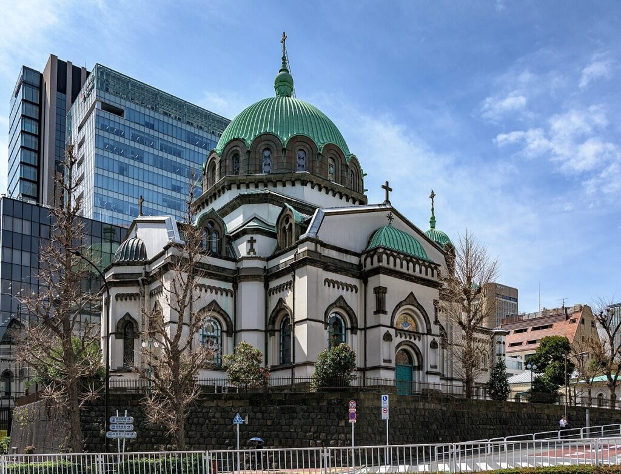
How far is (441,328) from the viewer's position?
137 ft

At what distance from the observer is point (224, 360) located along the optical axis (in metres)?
38.0

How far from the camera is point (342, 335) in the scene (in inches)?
1521

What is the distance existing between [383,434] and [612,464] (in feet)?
36.8

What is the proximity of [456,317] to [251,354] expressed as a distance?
12.4m

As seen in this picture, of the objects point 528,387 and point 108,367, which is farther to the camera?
point 528,387

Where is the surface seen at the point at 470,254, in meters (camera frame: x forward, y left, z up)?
(40.75, -9.39, -1.05)

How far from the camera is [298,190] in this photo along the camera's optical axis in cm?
4469

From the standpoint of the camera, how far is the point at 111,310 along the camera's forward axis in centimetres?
4228

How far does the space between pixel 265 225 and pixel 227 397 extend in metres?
14.4

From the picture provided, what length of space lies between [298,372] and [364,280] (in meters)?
6.57

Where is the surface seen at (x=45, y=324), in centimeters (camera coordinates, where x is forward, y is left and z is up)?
(3019, 1151, -380)

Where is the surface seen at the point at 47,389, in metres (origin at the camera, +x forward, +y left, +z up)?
(29.52, 11.15, -6.47)

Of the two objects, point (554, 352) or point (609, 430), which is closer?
point (609, 430)

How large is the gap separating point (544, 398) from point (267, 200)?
68.0 feet

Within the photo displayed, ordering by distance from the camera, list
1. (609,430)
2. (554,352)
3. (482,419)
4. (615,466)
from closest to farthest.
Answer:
(615,466), (482,419), (609,430), (554,352)

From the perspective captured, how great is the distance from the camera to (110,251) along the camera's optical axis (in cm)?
7469

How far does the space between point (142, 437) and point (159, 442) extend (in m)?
0.92

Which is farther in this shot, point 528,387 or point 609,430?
point 528,387

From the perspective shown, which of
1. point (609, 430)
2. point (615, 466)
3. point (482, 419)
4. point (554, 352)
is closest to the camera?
point (615, 466)

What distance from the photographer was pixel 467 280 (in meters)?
40.3

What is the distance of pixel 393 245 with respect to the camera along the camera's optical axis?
40.5m

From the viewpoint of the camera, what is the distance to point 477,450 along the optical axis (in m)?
25.3
